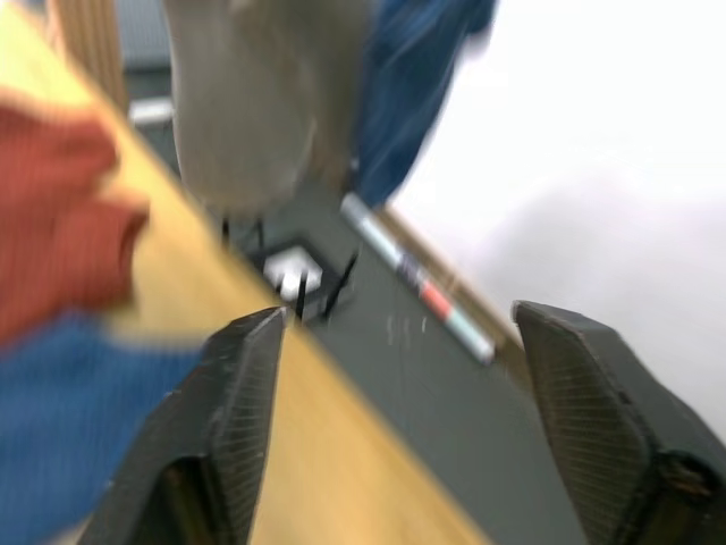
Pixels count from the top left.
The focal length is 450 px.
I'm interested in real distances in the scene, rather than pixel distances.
How far are the point at (663, 471) and the point at (370, 529) from each other?
14.3 centimetres
What's the distance from my viewpoint to the point at (600, 501)?
6.8 centimetres
Can you tell me whether the point at (370, 529) or the point at (96, 229) is closer to the camera?
the point at (370, 529)
Not the pixel distance, the real one: how far is the point at (111, 122) from the point at (96, 229)?
12.4 centimetres
Range to the point at (663, 471)?
5.8 centimetres
What's the distance from my viewpoint to the point at (31, 44)?
35.7 centimetres
For the point at (8, 267) and the point at (111, 122), whose distance to the camera is larger?
the point at (111, 122)
